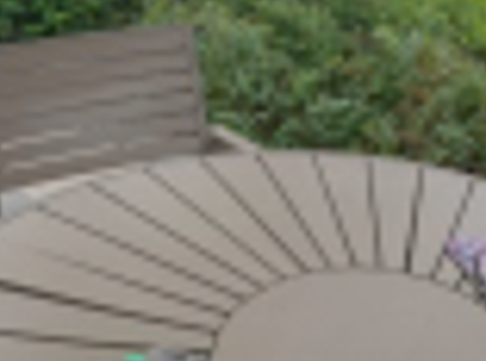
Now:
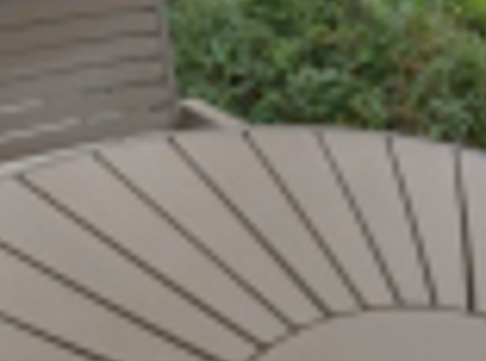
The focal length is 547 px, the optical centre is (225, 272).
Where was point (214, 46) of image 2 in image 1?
[239, 76]
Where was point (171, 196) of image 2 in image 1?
[203, 200]
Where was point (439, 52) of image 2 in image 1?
[444, 81]
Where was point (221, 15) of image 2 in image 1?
[245, 46]
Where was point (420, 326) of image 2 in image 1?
[363, 282]
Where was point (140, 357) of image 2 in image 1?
[184, 293]
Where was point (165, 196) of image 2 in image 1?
[199, 200]
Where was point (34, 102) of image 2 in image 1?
[84, 128]
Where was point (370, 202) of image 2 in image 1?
[345, 204]
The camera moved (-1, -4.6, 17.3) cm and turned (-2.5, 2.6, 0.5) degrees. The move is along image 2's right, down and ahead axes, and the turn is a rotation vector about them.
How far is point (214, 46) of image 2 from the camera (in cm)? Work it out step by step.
Same point in image 1: (239, 76)
Lens distortion: too large to triangulate
Depth by eye ≈ 228.5 cm
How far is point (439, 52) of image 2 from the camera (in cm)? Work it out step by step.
Same point in image 1: (444, 81)
Lens distortion: too large to triangulate
Depth by eye ≈ 172.4 cm
